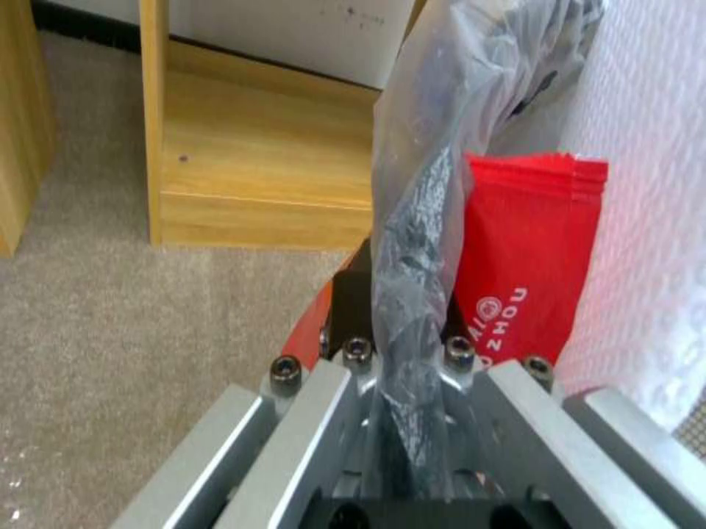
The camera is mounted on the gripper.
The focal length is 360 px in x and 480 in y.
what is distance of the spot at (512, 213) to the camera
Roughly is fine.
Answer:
5 in
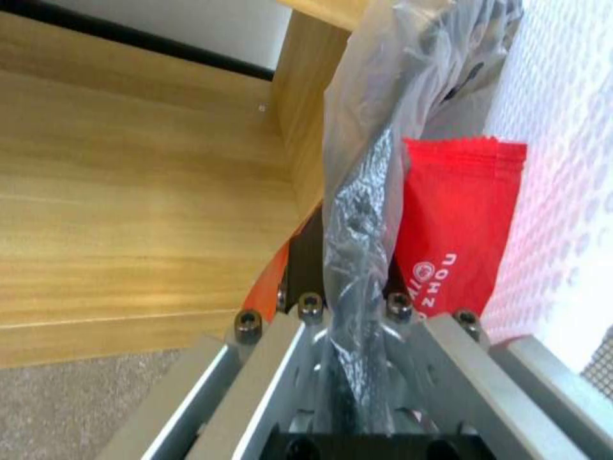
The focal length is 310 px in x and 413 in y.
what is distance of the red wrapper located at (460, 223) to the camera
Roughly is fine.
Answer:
5 in
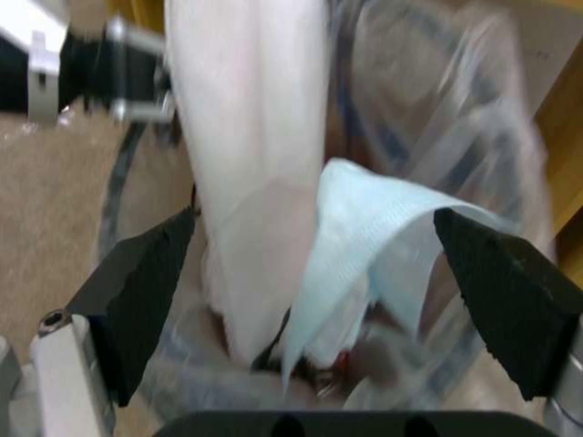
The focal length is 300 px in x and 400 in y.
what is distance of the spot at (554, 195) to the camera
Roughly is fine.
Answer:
24 in
